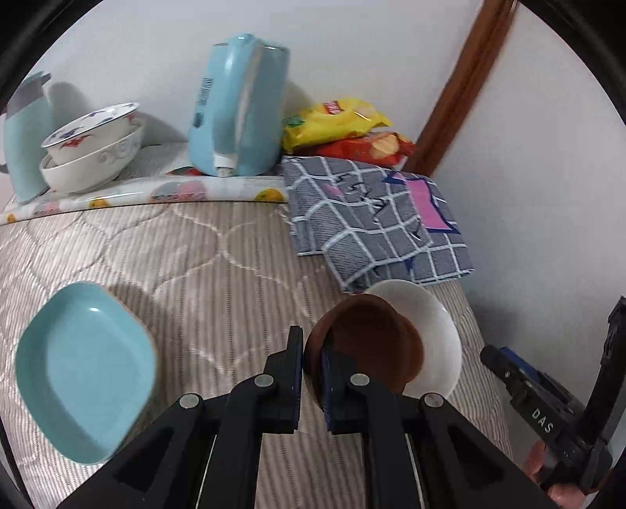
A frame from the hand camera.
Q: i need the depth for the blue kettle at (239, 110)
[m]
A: approx. 0.199 m
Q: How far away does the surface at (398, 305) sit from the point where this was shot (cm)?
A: approx. 22.6 cm
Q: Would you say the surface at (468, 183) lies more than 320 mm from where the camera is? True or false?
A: true
